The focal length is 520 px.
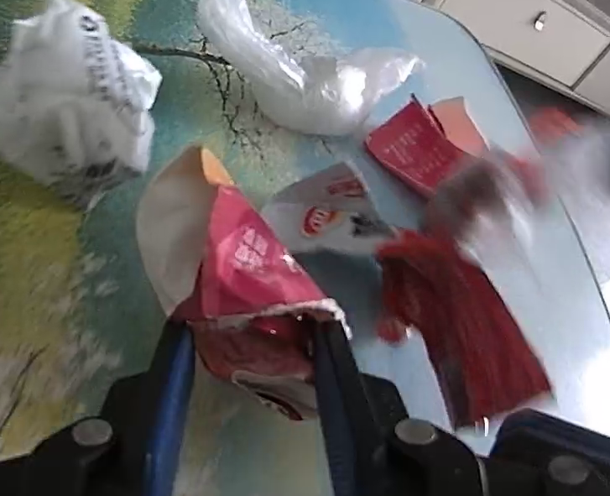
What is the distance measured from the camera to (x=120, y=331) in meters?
0.145

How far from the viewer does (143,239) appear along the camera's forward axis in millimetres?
124

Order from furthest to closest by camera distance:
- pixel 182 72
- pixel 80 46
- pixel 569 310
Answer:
pixel 569 310 > pixel 182 72 > pixel 80 46

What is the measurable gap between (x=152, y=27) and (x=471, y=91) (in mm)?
206

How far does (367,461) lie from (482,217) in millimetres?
112

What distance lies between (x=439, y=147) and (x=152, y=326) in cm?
14.2

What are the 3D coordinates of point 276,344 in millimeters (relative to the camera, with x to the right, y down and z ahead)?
(-6, 23, 119)

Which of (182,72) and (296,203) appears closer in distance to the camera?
(296,203)

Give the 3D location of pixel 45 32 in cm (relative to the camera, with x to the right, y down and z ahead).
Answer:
(-6.3, -5.2, 10.6)

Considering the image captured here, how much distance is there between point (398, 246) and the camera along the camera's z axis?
16.4 centimetres

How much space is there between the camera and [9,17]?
0.186m

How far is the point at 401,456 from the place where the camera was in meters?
0.079

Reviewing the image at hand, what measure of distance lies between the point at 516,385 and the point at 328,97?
0.132 metres

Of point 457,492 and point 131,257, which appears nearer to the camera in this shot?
point 457,492

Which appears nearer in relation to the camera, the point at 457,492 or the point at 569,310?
the point at 457,492

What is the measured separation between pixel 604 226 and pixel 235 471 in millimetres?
1471

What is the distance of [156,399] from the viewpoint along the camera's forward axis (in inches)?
3.49

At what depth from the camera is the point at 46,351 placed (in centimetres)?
13.2

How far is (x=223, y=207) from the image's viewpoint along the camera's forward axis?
120mm

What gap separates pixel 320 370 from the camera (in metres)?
0.109

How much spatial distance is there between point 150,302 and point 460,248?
9.9 centimetres

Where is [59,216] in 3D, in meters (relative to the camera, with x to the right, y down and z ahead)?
(-0.080, -0.009, 0.154)

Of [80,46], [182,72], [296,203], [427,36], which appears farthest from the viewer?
[427,36]
